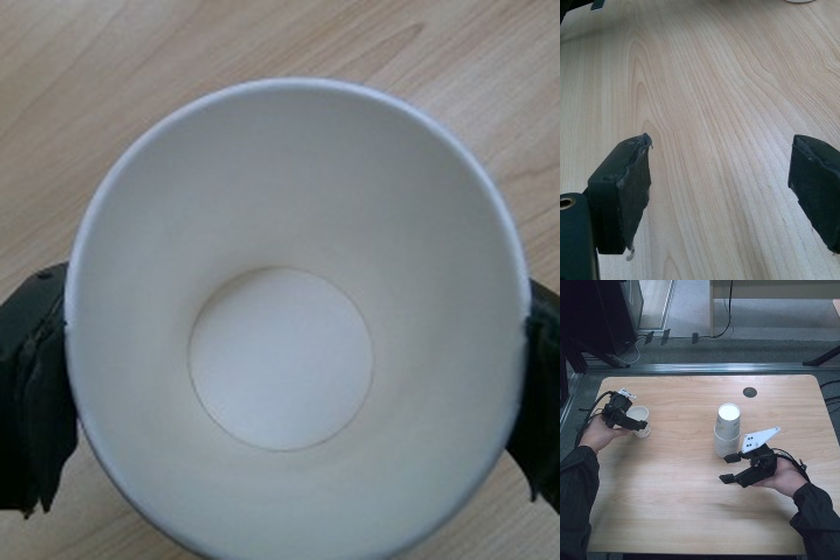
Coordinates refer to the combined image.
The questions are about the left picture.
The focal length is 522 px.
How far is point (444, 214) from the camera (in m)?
0.090
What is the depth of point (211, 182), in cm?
10.0
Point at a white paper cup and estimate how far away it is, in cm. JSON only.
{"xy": [286, 348], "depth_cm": 14.7}
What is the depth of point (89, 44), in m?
0.185
